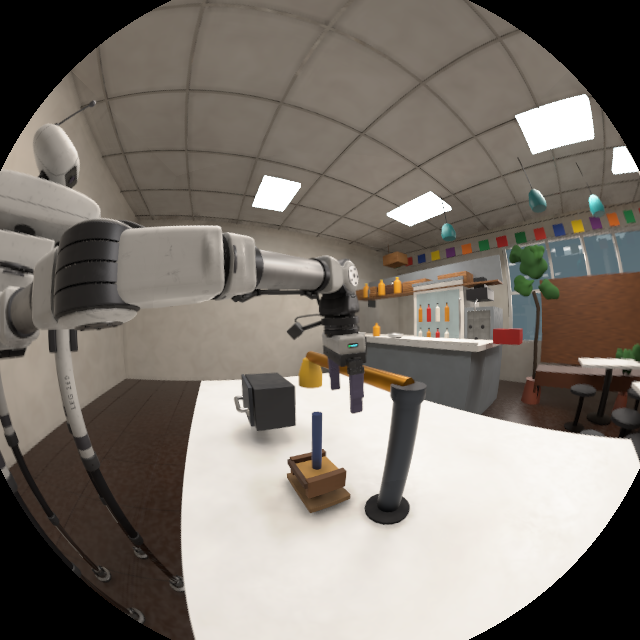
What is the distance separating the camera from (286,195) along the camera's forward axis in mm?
3136

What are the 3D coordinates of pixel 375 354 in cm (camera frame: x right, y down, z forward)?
(84.1, 52.3, 311.9)

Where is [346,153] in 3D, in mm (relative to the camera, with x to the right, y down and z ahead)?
(347, -2180, 2173)

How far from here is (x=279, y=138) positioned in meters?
1.879

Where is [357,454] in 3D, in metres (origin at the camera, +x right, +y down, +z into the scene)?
(0.115, 0.414, 0.557)

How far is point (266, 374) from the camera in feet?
2.516

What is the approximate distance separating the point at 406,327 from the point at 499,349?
370.5cm

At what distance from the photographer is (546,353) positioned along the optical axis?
6.858ft

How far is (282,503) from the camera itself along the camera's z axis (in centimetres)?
34.2

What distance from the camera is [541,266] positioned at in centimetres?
184.6

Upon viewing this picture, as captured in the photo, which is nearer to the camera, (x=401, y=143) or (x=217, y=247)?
(x=217, y=247)

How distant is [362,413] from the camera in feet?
2.903

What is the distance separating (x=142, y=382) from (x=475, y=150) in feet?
21.631

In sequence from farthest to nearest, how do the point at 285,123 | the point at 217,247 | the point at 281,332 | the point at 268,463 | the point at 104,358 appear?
the point at 281,332
the point at 104,358
the point at 285,123
the point at 268,463
the point at 217,247

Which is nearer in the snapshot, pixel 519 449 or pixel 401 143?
pixel 519 449

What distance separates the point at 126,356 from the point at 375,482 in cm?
487.6

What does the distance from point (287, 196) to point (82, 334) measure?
390.6cm

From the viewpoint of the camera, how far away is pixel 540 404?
174.5cm

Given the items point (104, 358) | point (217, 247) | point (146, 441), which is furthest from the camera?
point (104, 358)

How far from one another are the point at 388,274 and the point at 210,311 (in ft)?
16.533

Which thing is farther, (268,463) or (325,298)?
(268,463)

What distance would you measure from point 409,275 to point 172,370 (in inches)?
205.00

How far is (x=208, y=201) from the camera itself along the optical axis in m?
3.118
